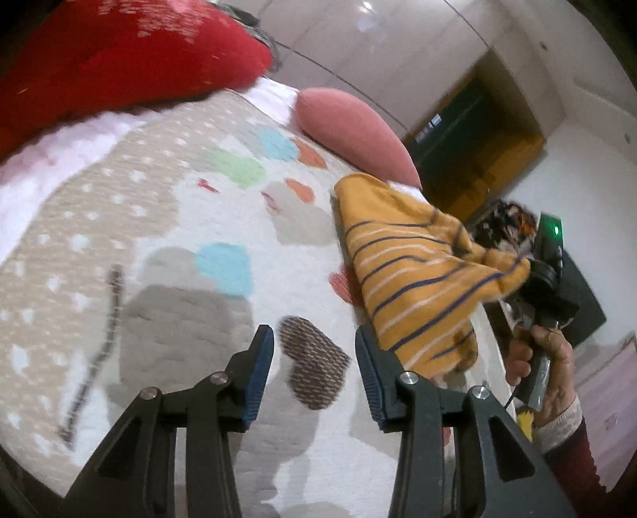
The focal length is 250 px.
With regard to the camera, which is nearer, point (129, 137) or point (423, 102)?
point (129, 137)

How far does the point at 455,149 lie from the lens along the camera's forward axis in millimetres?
2739

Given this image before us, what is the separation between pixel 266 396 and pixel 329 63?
7.185 ft

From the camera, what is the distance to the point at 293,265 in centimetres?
24.4

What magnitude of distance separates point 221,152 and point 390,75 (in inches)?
80.69

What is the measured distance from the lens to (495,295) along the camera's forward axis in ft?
0.582

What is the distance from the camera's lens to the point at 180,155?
0.230m

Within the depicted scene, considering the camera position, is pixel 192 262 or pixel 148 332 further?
pixel 192 262

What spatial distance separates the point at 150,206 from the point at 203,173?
3.44 inches

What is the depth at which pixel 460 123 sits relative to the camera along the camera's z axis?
8.104 feet

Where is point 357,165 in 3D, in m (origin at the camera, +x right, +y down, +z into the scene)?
(0.114, -0.271, 0.618)

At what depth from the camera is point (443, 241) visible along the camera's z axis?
29.2 cm

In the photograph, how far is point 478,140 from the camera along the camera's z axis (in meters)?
2.412

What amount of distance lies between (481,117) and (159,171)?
12.432ft

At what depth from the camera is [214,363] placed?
13.6 centimetres

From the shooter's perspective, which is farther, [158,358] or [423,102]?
[423,102]

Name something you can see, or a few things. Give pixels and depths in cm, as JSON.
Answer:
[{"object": "bed", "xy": [191, 222], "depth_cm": 19.2}, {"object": "pink pillow", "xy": [354, 132], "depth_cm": 53.1}]

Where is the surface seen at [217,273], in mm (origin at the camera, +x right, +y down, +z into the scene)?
(-77, 6, 181)
